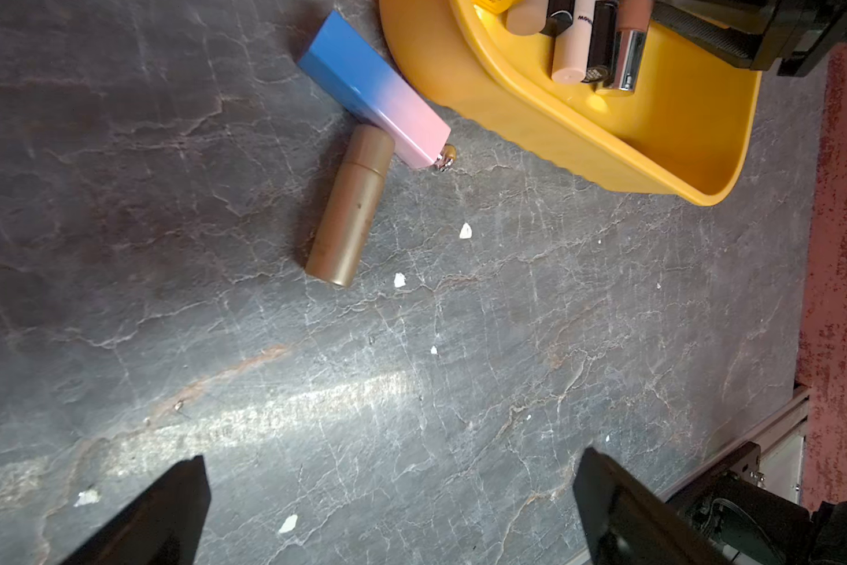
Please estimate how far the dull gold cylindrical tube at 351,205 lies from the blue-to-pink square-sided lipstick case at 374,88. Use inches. approx. 1.8 inches
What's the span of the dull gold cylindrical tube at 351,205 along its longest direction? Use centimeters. approx. 6.4 centimeters
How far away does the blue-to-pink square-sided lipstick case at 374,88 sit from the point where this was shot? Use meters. approx. 0.161 meters
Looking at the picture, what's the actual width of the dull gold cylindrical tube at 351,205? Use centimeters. approx. 2.0 centimeters
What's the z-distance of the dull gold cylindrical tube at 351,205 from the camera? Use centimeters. approx. 16.2 centimeters
